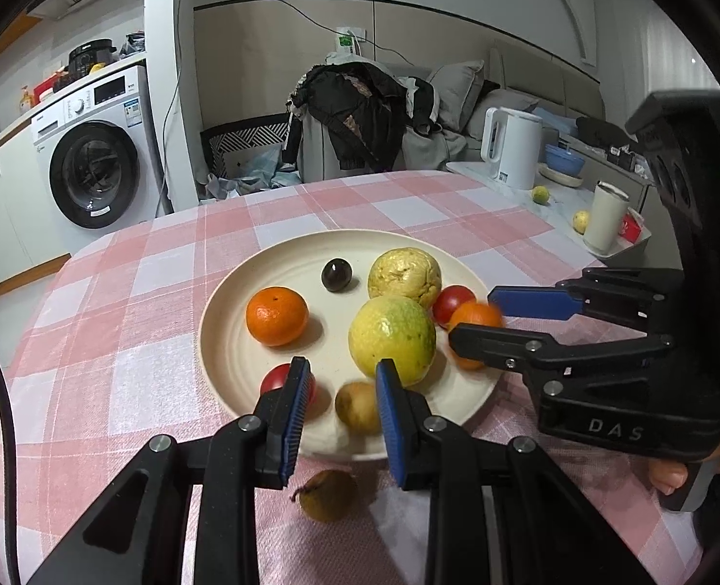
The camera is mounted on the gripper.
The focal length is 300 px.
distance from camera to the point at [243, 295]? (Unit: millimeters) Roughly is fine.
Roughly 269 mm
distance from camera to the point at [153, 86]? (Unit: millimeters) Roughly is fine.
Roughly 917 mm
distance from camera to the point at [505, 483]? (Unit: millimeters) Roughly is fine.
Roughly 65 mm
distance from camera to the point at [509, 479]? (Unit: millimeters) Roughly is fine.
Roughly 65 mm
